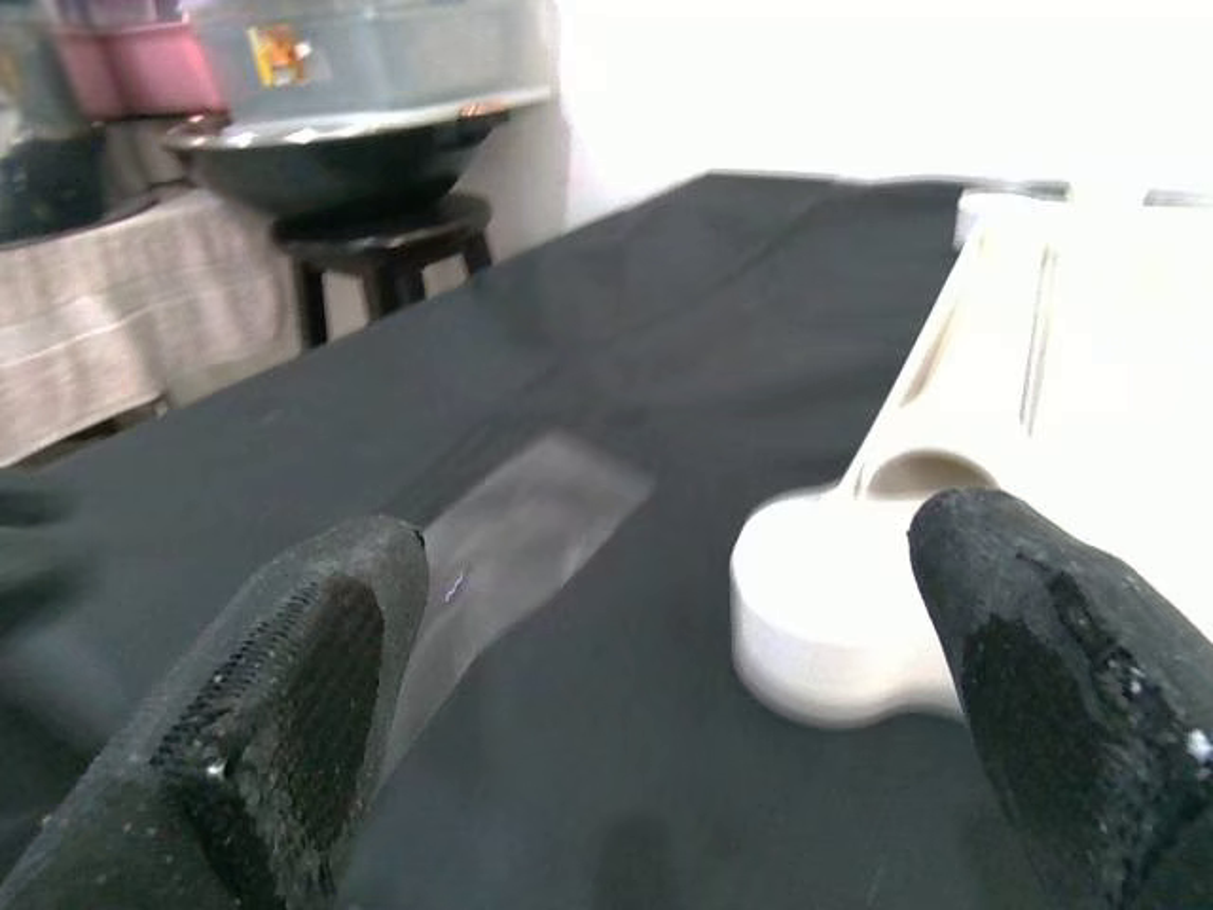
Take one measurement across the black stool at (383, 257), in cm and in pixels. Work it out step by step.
Real span ≈ 24.0 cm
Endpoints: (295, 284), (486, 227)
Span in pixels = √((486 − 295)² + (284 − 227)²) = 199 px
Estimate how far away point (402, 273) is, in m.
0.854
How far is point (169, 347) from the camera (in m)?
0.909
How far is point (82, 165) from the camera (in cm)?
83.2
